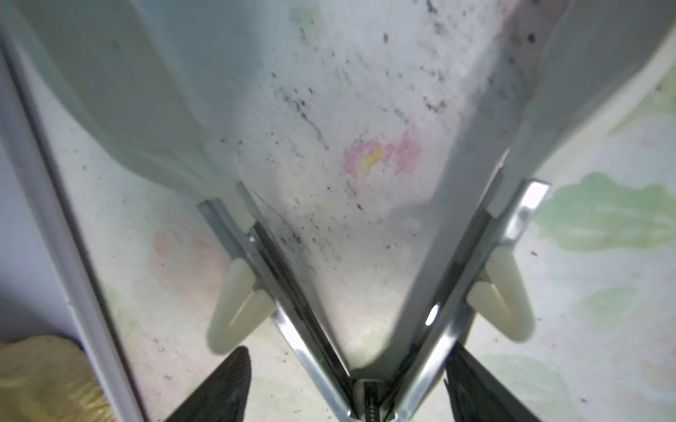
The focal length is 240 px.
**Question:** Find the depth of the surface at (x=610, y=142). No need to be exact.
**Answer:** approximately 8 cm

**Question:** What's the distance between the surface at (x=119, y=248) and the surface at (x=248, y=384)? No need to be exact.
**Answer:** approximately 8 cm

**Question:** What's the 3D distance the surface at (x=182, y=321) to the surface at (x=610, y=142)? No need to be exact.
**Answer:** approximately 19 cm

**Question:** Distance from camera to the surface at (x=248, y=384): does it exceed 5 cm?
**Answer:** yes

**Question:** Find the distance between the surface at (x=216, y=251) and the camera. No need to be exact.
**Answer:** approximately 10 cm

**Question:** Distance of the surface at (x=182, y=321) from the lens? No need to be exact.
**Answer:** approximately 12 cm

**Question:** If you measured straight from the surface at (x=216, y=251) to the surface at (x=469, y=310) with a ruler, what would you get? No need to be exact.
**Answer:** approximately 10 cm

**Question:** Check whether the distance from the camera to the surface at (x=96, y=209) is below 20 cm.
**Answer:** yes

